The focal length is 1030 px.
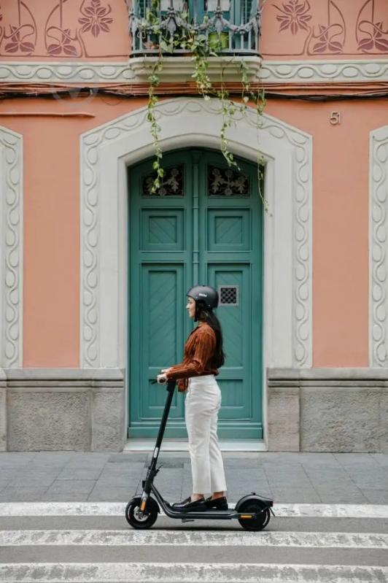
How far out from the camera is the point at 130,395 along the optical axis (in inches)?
496

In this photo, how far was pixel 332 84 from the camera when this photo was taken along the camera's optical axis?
12117 millimetres

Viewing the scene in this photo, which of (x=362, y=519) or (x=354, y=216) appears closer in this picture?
(x=362, y=519)

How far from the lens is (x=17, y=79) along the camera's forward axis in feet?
39.8

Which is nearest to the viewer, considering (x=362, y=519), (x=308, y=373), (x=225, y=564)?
(x=225, y=564)

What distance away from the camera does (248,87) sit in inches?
469

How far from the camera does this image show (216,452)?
8406mm

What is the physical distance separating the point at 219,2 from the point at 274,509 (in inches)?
241

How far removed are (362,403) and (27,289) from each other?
417cm

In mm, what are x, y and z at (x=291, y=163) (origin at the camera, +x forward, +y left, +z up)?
(12102, -1147, 1512)

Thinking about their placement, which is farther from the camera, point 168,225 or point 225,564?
point 168,225

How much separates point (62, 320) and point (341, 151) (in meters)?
3.86

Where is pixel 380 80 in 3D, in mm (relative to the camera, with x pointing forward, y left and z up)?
(12078, -2191, 2478)

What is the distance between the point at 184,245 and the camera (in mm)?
12594

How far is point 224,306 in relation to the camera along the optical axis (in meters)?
12.6

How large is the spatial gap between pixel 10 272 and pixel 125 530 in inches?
189

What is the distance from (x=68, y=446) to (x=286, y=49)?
5333 millimetres

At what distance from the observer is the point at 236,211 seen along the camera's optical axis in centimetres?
1260

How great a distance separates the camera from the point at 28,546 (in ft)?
25.4

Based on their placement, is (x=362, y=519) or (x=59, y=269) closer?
(x=362, y=519)

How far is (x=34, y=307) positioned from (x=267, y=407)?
2996 mm

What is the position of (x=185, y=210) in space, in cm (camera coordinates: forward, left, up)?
(1258, 10, 99)

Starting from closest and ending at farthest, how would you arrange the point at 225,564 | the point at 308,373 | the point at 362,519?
the point at 225,564 → the point at 362,519 → the point at 308,373
